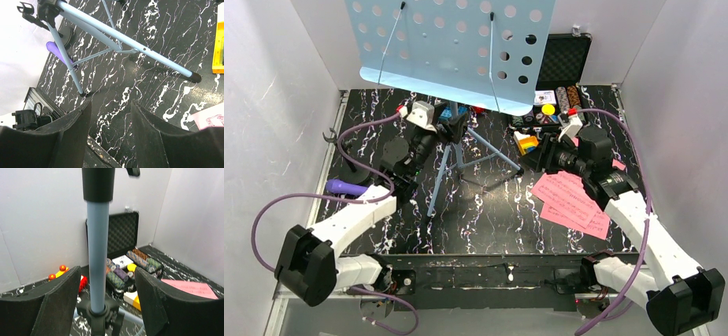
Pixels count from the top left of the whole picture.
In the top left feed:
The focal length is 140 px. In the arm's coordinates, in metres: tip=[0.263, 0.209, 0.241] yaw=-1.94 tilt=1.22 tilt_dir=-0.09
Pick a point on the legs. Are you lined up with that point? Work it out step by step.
Legs: pixel (122, 35)
Where the gripper would land if lowered vertically: (168, 114)
Gap right in the image ~ -0.022 m
Gap up in the image ~ 0.132 m
Image right, in the arm's axes = (cos(yaw), sin(yaw)) = (cos(-1.94), sin(-1.94)) = (-0.361, -0.933)
Image up, in the arm's axes = (-sin(yaw), cos(yaw)) = (0.933, -0.361)
Move = gap right * image right + gap up * image up = -0.022 * (-0.361, -0.933) + 0.132 * (0.933, -0.361) = (0.131, -0.027) m
Goal = tip + move = (0.263, 0.209) + (0.131, -0.027) = (0.394, 0.182) m
Length of the move = sqrt(0.131**2 + (-0.027)**2) = 0.134 m
Lined up (within 0.02 m)? 0.134 >= 0.02, so no
